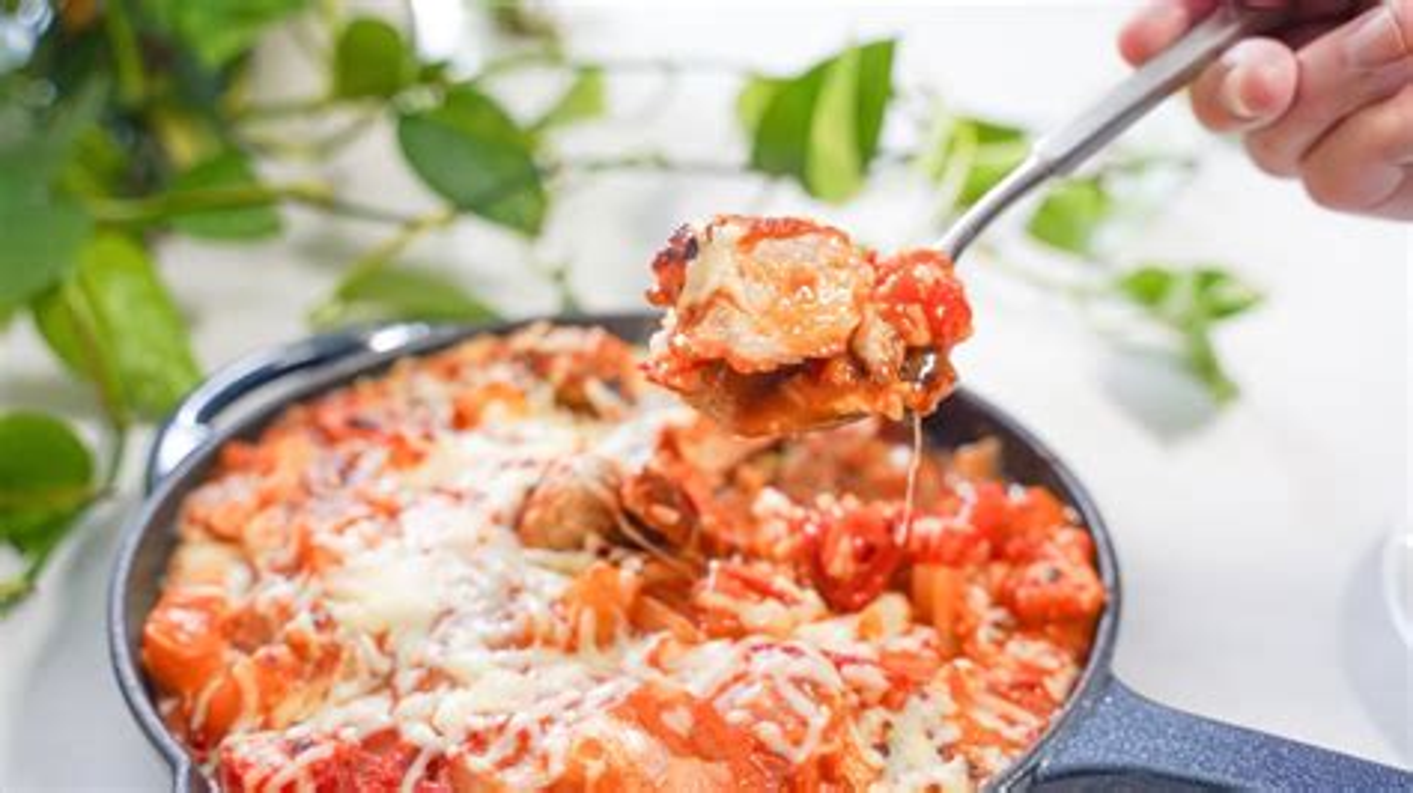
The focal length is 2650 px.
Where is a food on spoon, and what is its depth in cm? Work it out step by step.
Location: (803, 326)
Edges: (651, 302), (964, 338)
Apparent size = sqrt((964 - 651)**2 + (338 - 302)**2) = 315 px
Real size ~ 6.8 cm
Depth = focal length * real size / apparent size = 2650 * 6.8 / 315 = 57.2 cm
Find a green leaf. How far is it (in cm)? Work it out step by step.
Location: (120, 329)
Edges: (81, 254), (165, 412)
Apparent size = sqrt((165 - 81)**2 + (412 - 254)**2) = 179 px
Real size ~ 5.3 cm
Depth = focal length * real size / apparent size = 2650 * 5.3 / 179 = 78.5 cm
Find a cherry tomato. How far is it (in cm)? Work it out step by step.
Location: (854, 553)
Edges: (848, 609), (857, 502)
Apparent size = sqrt((857 - 848)**2 + (609 - 502)**2) = 107 px
Real size ~ 2.6 cm
Depth = focal length * real size / apparent size = 2650 * 2.6 / 107 = 64.4 cm
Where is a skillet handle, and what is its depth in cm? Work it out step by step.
Location: (257, 380)
Edges: (147, 457), (430, 326)
Apparent size = sqrt((430 - 147)**2 + (457 - 326)**2) = 312 px
Real size ~ 8.3 cm
Depth = focal length * real size / apparent size = 2650 * 8.3 / 312 = 70.5 cm
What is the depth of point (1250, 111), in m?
0.640
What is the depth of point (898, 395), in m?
0.571
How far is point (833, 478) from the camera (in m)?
0.675
